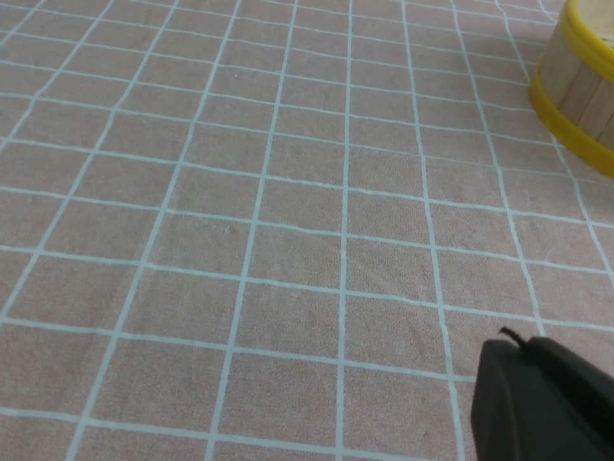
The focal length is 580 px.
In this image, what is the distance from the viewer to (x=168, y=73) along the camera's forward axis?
1.344ft

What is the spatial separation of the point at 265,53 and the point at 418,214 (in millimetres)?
201

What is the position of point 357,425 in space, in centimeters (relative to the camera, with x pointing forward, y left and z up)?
(23.1, -2.0, -7.8)

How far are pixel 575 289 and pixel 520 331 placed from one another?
0.166 feet

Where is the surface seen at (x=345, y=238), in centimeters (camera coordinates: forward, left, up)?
(31.1, -2.0, -0.4)

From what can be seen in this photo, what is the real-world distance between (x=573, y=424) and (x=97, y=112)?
340 mm

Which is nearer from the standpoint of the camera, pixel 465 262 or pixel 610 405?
pixel 610 405

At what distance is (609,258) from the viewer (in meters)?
0.33

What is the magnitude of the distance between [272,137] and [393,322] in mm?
155

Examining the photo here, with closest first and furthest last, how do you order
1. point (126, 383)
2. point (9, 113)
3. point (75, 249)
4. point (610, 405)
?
1. point (610, 405)
2. point (126, 383)
3. point (75, 249)
4. point (9, 113)

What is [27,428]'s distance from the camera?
8.27 inches

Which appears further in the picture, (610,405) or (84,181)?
(84,181)

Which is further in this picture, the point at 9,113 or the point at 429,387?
the point at 9,113

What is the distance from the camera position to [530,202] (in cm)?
36.2

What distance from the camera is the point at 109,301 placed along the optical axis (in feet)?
0.84

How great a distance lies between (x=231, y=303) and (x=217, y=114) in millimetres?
160

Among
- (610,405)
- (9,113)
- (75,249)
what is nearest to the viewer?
(610,405)

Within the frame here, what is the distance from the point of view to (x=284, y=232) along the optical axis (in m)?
0.31

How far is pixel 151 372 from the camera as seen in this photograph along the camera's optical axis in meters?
0.23

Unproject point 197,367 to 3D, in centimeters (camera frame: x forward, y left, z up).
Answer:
(23.9, 4.5, -5.7)

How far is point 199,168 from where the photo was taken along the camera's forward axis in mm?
337

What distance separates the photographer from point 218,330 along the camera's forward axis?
0.25 meters

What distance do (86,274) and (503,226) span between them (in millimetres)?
230
